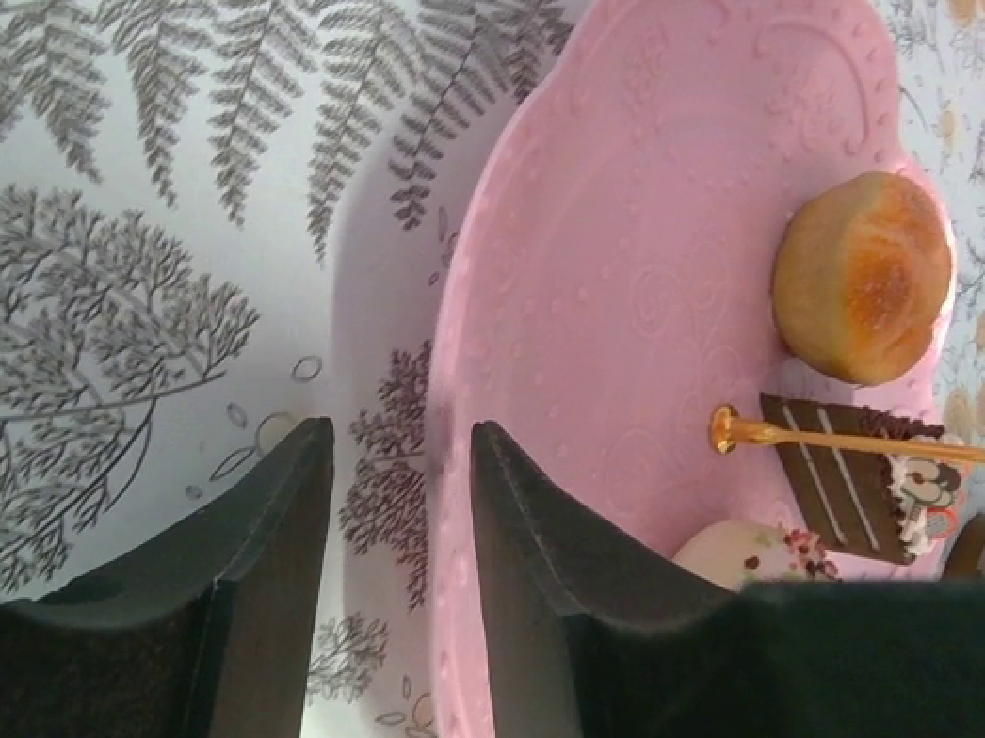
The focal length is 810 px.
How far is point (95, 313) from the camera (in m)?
0.128
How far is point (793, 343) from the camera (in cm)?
24.4
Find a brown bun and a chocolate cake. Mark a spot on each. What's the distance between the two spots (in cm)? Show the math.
Brown bun: at (861, 277), depth ≈ 22.2 cm
Chocolate cake: at (867, 494), depth ≈ 23.5 cm
Difference across the image ≈ 6.3 cm
Depth difference = 23.5 - 22.2 = 1.3 cm
Straight-line distance = √(difference across the image² + depth difference²) = √(6.3² + 1.3²) = 6.4 cm
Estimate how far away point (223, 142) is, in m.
0.141
